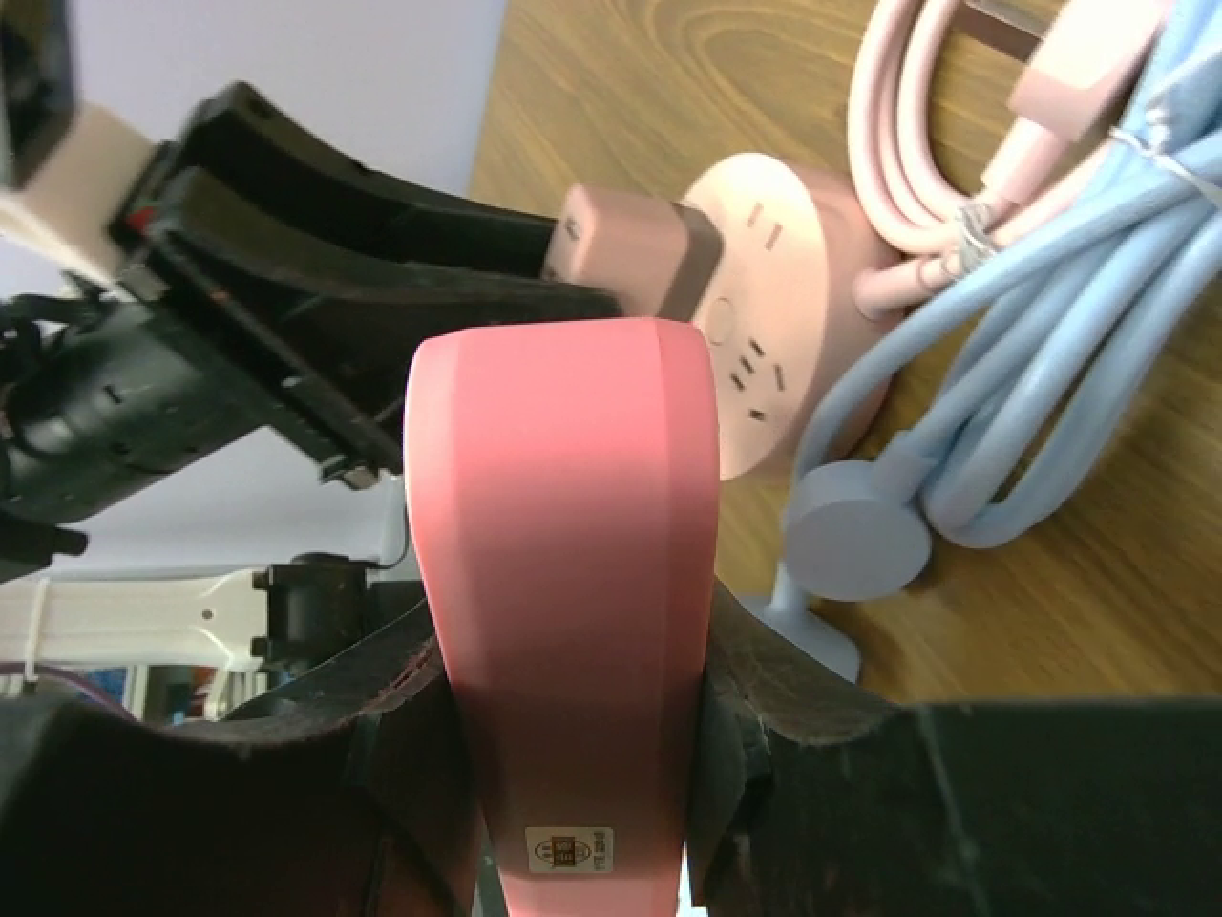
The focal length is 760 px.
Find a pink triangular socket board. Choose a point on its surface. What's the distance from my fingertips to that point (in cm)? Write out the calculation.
Where the fingertips would meet: pixel (588, 561), depth ≈ 14.9 cm
Pink triangular socket board: pixel (562, 440), depth ≈ 7.4 cm
Forward = object depth − fingertip depth = 7.4 − 14.9 = -7.5 cm
Right of the fingertips ≈ 0.0 cm
Down from the fingertips ≈ -2.2 cm
Total distance = √(forward² + right² + down²) = √((-7.5)² + 0.0² + (-2.2)²) = 7.8 cm
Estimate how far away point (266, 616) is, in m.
0.516
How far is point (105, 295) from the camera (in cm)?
22.6
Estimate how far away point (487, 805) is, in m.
0.101
